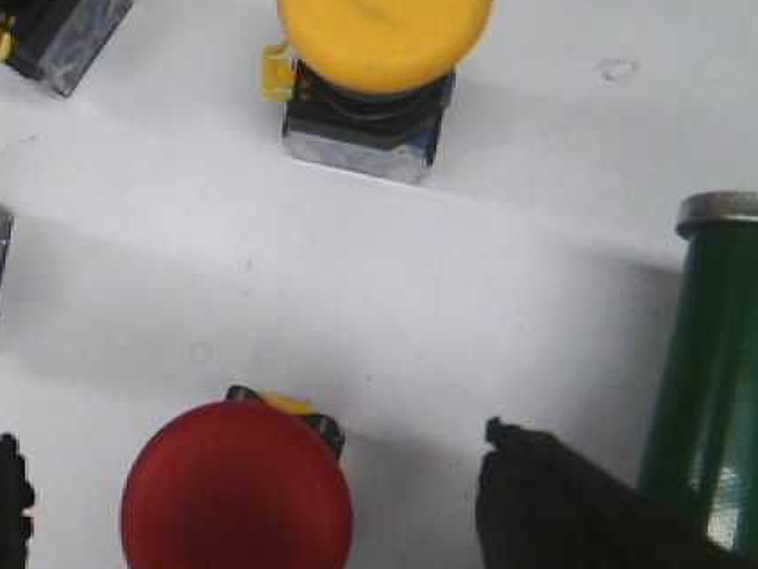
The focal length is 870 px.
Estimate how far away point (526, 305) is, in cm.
21.9
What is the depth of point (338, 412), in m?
0.219
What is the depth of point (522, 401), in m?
0.215
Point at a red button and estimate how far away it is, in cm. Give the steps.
Pixel: (235, 505)
Edges: (122, 520), (351, 520)
Span in the image = 351 − 122 = 229 px
True span ≈ 3.8 cm
Distance = focal length × true span ÷ span in the image = 870 × 3.8 ÷ 229 = 14.4 cm
